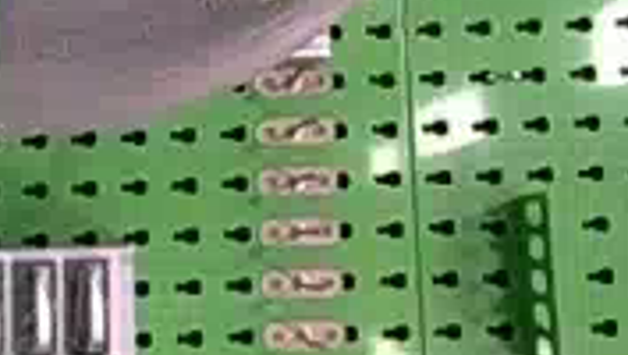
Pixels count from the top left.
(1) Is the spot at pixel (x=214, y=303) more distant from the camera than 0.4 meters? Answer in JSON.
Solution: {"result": true}
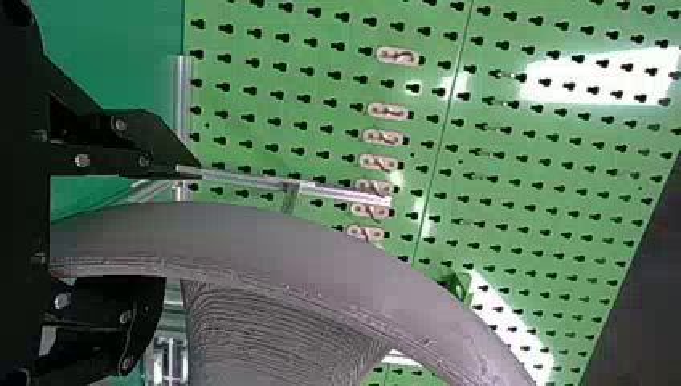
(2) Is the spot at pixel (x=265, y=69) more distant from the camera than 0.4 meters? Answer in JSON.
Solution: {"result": true}
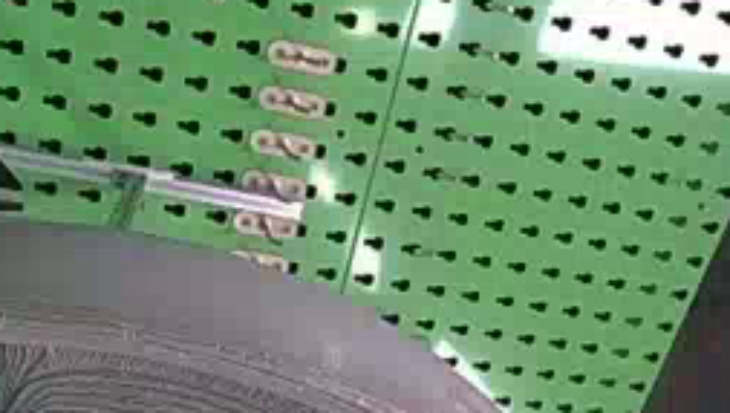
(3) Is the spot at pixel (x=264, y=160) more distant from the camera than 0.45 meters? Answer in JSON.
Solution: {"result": true}
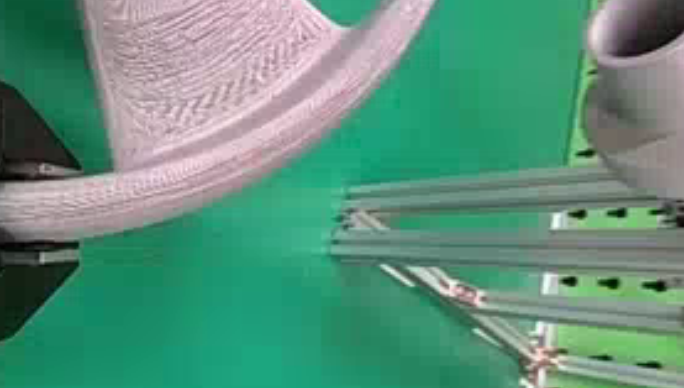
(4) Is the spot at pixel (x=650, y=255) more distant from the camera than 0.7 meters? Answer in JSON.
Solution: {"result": false}
